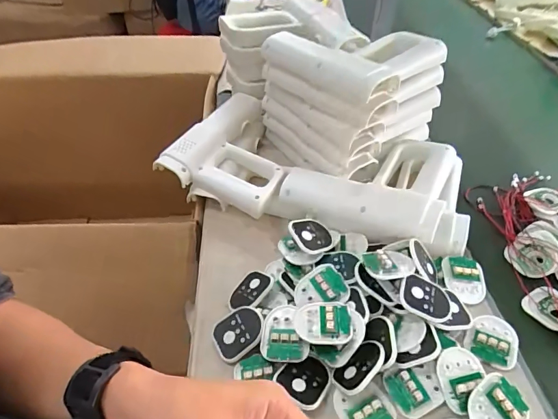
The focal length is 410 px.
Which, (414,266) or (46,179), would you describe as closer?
(414,266)

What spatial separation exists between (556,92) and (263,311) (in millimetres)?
825

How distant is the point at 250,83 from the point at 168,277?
343mm

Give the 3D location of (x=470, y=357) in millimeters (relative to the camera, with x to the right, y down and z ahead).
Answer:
(189, 146, 395)

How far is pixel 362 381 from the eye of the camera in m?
0.374

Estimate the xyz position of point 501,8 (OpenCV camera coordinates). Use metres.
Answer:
(0.609, -0.549, 1.092)

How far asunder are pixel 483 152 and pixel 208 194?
1.545ft

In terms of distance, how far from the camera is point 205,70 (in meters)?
0.900

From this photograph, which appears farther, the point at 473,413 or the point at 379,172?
the point at 379,172

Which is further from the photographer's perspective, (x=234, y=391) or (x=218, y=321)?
(x=218, y=321)

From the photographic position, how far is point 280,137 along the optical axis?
0.658m

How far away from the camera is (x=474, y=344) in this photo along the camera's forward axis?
415 millimetres

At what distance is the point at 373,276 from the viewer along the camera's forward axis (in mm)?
433

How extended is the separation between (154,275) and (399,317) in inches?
13.80

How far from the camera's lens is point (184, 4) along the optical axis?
5.672 ft

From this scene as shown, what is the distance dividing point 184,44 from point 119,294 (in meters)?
0.652

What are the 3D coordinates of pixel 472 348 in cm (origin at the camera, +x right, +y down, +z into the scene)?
(20.0, 14.3, 41.3)

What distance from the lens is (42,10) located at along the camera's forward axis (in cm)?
231.0

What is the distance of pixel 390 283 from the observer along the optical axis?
1.435 ft

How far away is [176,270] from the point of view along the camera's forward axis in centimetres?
58.6

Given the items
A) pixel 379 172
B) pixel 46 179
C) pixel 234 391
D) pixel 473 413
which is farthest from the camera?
pixel 46 179

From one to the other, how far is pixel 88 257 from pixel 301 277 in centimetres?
32.6

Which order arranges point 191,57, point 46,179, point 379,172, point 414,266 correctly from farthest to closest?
point 46,179, point 191,57, point 379,172, point 414,266
